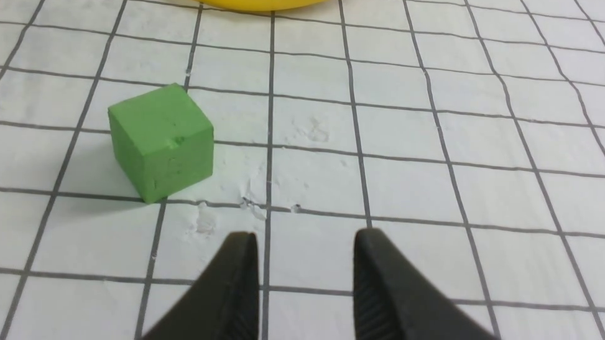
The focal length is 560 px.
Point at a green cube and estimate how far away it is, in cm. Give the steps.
Pixel: (161, 126)
Edge pixels: (142, 95), (185, 187)
Apparent span = sqrt((185 - 142)^2 + (187 - 95)^2) = 102 px
Real span ≈ 4.6 cm
Distance from the camera = focal length * real span / apparent span = 560 * 4.6 / 102 = 25.3 cm
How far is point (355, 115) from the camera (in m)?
0.315
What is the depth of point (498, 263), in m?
0.256
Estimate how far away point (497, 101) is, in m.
0.340
